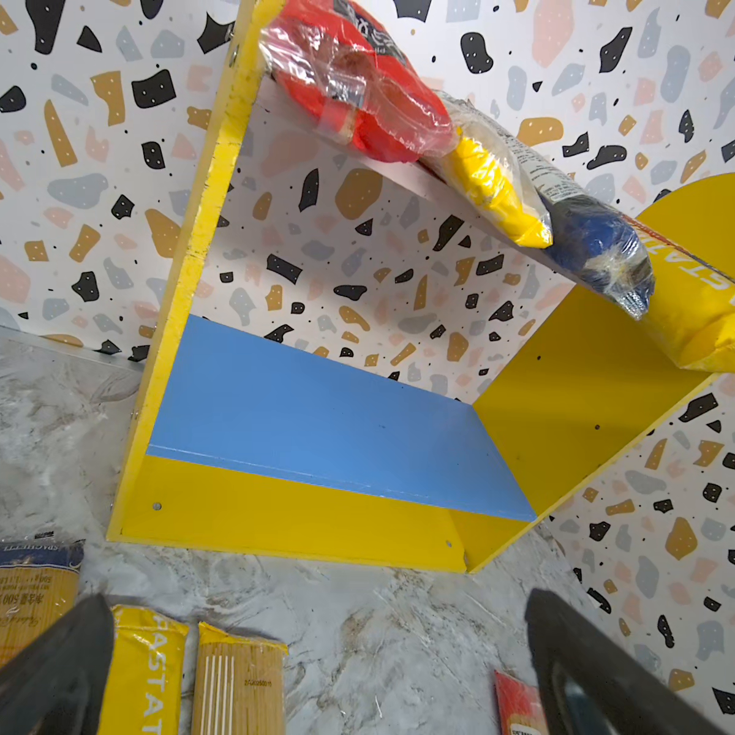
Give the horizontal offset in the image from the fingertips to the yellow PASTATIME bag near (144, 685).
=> Left: 138 millimetres.
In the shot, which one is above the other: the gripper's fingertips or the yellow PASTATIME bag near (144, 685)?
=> The gripper's fingertips.
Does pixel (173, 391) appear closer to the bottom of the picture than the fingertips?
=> No.
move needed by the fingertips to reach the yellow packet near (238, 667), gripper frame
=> Left: 71 millimetres, then down: 283 millimetres, then forward: 162 millimetres.
